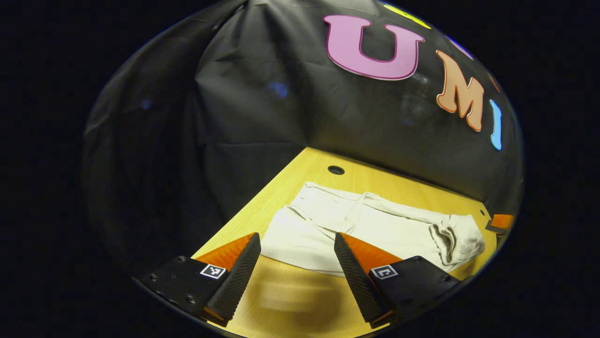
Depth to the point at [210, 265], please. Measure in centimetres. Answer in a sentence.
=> The point at [210, 265] appears at a camera distance of 6.0 centimetres.
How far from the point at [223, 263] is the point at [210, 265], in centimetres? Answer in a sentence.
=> The point at [210, 265] and the point at [223, 263] are 1.2 centimetres apart.
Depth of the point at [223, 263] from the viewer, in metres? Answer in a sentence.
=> The point at [223, 263] lies at roughly 0.071 metres from the camera.
